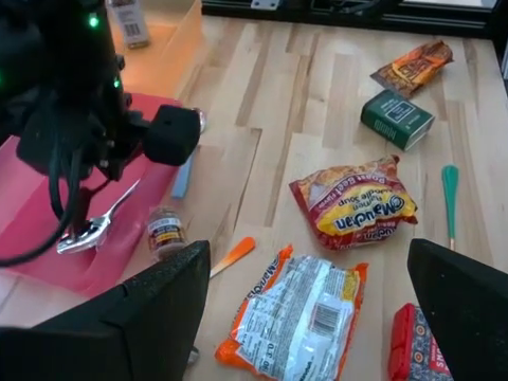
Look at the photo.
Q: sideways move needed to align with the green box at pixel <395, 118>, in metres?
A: Right 0.145 metres.
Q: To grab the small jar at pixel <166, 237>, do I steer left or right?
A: Left.
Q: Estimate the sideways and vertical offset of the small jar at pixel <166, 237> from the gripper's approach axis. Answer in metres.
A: Left 0.130 metres, then down 0.112 metres.
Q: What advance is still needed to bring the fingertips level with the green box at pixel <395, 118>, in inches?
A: 14.7 inches.
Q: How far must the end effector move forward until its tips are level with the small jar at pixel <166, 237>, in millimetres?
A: 227 millimetres.
